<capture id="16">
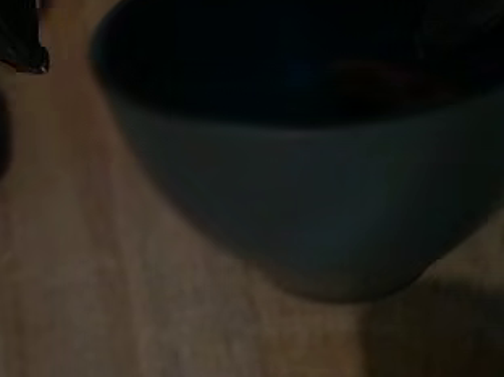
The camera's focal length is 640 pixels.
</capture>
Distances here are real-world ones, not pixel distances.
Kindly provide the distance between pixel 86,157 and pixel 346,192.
approx. 0.18 meters
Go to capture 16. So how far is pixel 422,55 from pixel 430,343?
approx. 0.08 meters
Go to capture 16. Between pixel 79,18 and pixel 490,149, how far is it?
approx. 0.20 meters
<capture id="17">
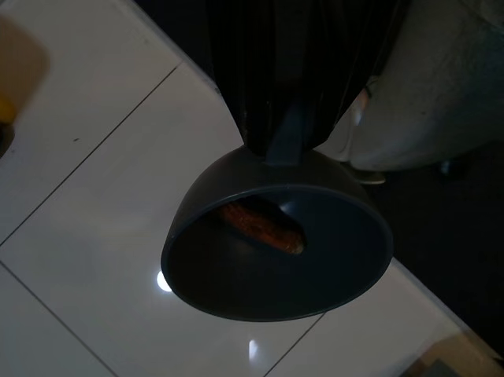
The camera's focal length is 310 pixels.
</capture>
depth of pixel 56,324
approx. 0.64 meters
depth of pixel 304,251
approx. 0.18 meters
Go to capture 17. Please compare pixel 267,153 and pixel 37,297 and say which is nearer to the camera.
pixel 267,153
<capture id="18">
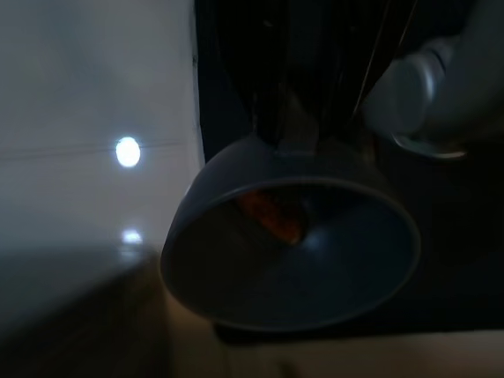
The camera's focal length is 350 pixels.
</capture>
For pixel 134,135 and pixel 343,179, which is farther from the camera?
pixel 134,135
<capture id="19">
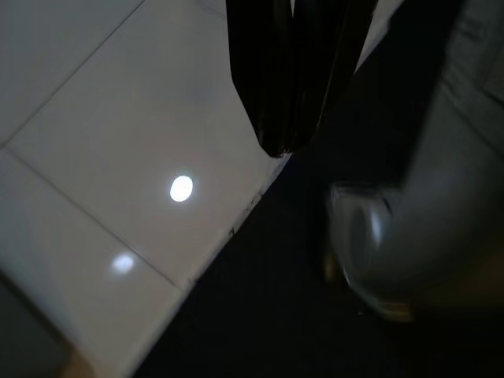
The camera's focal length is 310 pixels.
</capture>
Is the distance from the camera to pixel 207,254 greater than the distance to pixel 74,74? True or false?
false
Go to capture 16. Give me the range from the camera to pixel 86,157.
approx. 0.26 meters
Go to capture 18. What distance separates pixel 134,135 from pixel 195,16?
approx. 0.27 meters
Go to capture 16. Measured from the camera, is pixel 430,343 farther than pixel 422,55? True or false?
true
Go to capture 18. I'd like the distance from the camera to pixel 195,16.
approx. 0.71 meters
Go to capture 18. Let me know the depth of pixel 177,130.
approx. 0.72 meters
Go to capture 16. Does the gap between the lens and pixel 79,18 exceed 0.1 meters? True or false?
true
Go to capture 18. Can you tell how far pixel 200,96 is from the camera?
approx. 0.70 meters
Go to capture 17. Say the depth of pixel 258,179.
approx. 0.09 meters
